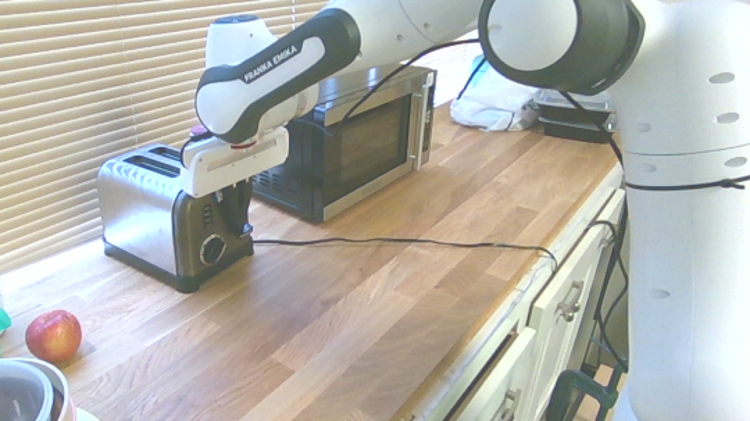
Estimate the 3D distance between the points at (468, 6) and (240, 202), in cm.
51.8
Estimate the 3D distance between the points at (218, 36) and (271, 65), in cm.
17.7
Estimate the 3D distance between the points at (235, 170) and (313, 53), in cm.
33.0
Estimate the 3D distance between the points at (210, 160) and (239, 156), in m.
0.059
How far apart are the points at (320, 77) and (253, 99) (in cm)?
9.4
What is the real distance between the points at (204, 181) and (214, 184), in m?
0.021
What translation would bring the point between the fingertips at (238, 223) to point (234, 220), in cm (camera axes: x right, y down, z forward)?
-0.5, -0.5, -1.4
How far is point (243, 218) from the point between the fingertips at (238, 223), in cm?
1.7
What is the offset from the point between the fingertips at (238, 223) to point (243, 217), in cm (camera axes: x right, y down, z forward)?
1.1, -1.0, -1.3
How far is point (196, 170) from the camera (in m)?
0.830
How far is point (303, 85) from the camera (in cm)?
62.1
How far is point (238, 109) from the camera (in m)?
0.675
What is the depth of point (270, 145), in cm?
92.4
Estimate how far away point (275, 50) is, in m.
0.620
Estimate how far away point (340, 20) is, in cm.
57.5
